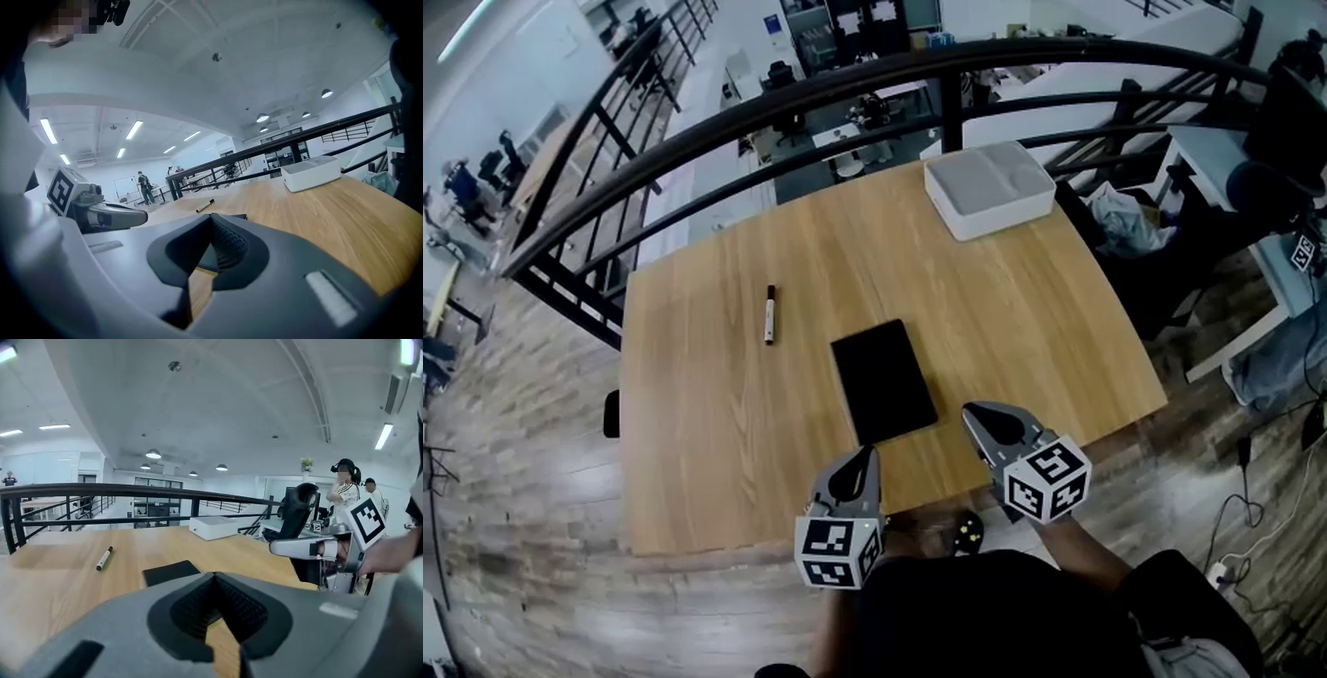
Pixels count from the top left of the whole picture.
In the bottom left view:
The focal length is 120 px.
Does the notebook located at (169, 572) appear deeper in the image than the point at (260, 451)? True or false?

False.

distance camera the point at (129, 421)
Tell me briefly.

Depth: 3.04 m.

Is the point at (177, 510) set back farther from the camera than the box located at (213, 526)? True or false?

True.

